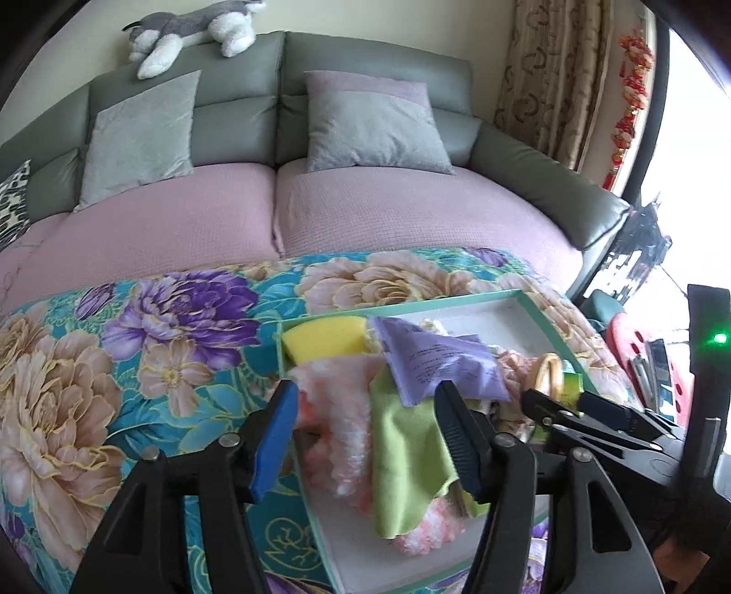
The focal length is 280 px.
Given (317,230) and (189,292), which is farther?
(317,230)

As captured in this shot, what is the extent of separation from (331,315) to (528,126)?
1.49 metres

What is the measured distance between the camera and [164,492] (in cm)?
4.7

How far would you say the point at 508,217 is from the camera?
1.852ft

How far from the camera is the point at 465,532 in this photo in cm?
15.2

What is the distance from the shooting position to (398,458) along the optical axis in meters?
0.14

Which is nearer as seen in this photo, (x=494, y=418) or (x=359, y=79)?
(x=494, y=418)

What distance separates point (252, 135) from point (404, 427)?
88.5 centimetres

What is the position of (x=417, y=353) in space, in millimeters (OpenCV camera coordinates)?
(29, 21, 149)

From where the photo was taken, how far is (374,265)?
36.2 cm

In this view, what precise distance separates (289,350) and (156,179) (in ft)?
2.20

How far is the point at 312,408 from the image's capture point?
15.7cm

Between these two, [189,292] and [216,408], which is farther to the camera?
[189,292]

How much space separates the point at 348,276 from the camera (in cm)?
33.9

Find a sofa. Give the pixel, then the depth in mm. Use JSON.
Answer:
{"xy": [366, 220], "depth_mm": 460}

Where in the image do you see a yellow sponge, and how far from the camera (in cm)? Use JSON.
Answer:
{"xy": [325, 336], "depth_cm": 23.0}

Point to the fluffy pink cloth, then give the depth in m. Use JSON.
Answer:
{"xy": [338, 439], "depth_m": 0.143}

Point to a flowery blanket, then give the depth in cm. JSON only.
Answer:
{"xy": [137, 366], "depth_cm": 20.9}

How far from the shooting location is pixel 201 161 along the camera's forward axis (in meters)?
0.64

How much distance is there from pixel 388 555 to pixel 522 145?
1.20m

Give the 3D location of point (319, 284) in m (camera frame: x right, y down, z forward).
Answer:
(-0.052, -0.035, 0.321)

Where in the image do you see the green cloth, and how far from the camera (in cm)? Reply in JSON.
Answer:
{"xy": [407, 453], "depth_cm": 14.7}
